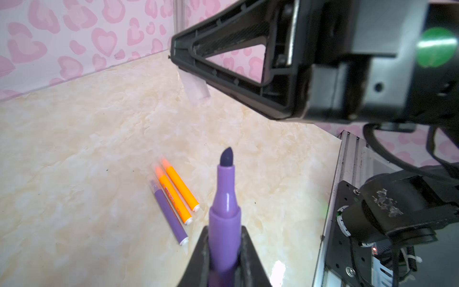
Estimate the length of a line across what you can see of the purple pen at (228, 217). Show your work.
Physical size ≈ 1.3 cm
Endpoints: (209, 217), (241, 217)
Size in the image = 241 - 209 = 32 px
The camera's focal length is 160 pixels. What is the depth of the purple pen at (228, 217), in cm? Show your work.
Distance from the camera = focal length * physical size / size in the image = 160 * 1.3 / 32 = 6.5 cm
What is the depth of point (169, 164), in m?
0.333
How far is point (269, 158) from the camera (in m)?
0.402
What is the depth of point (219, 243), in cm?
6.4
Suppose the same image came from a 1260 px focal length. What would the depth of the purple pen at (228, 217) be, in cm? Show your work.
Distance from the camera = focal length * physical size / size in the image = 1260 * 1.3 / 32 = 51.2 cm
